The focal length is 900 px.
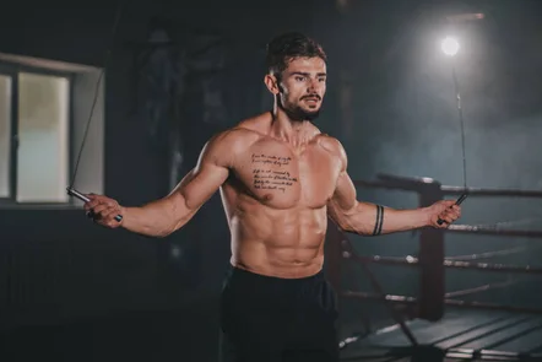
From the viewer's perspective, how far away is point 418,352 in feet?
21.9

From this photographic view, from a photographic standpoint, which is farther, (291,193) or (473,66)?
(473,66)

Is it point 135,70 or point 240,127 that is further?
point 135,70

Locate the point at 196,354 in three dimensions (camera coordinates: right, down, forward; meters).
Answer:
(-0.55, 1.29, 6.75)

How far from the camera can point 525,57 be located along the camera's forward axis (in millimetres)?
14835

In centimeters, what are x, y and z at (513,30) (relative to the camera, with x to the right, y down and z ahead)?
(400, -249, 1464)

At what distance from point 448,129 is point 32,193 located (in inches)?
294

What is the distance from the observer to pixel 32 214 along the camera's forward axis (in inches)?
339

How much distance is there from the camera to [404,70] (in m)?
13.1

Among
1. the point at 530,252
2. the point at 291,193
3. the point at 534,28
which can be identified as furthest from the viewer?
the point at 534,28

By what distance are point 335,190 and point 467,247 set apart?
1015 cm

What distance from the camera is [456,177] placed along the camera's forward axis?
14.3 metres

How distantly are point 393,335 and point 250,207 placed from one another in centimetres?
464

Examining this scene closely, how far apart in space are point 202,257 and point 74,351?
3645 millimetres

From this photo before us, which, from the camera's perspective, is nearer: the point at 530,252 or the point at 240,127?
the point at 240,127

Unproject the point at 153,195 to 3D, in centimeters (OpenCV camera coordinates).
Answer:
(-128, 16, 988)

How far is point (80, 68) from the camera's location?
9.17 m

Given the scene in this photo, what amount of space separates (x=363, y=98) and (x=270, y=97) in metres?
1.65

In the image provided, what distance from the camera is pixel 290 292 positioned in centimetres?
314

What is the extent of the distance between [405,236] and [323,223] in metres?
9.44

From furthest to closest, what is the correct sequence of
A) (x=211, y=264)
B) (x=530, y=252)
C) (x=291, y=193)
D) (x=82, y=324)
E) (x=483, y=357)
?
(x=530, y=252), (x=211, y=264), (x=82, y=324), (x=483, y=357), (x=291, y=193)

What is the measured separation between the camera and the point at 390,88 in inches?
504

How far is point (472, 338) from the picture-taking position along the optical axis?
24.3ft
